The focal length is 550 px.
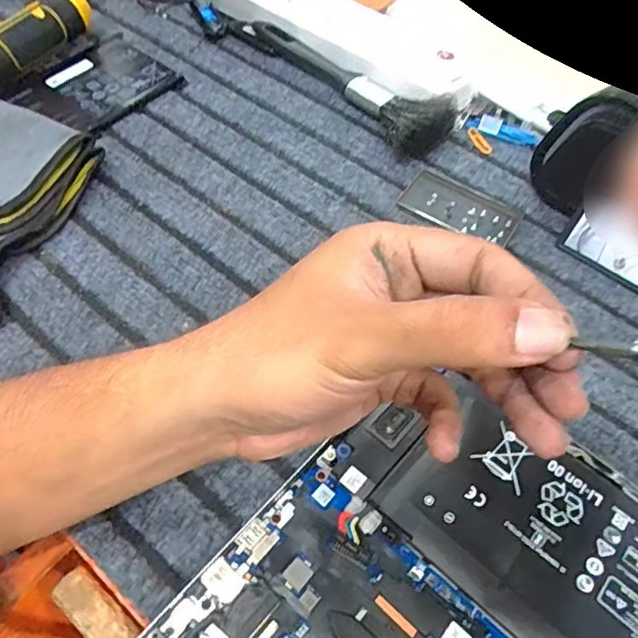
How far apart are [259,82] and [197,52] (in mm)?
69

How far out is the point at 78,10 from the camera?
45.0 cm

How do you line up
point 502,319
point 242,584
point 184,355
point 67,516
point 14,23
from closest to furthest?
point 502,319
point 184,355
point 67,516
point 242,584
point 14,23

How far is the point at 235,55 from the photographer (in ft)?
1.596

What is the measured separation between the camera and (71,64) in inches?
17.99

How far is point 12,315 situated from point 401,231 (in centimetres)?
25.3

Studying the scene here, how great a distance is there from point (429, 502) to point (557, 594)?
0.214 ft

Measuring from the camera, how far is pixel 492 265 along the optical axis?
0.181 metres

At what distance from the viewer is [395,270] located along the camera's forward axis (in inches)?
7.57

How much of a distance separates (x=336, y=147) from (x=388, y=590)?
0.311 meters

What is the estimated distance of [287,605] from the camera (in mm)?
236

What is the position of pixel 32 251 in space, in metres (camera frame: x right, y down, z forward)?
(-0.184, -0.044, 0.353)

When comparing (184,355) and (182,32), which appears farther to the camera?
(182,32)

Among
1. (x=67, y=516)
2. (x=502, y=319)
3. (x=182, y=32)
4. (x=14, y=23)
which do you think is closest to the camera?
(x=502, y=319)

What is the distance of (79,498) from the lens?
210mm

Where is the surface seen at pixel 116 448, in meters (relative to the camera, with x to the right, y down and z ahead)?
(-0.074, 0.047, 0.200)

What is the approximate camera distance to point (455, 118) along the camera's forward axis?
431mm

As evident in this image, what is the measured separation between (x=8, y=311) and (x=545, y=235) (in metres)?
0.350

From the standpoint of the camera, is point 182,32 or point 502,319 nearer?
point 502,319

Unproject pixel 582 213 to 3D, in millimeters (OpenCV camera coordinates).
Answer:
(170, -68, 353)

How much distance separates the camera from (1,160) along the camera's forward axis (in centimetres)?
37.1

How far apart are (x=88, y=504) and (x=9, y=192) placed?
24.2cm

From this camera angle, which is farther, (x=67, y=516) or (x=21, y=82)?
(x=21, y=82)
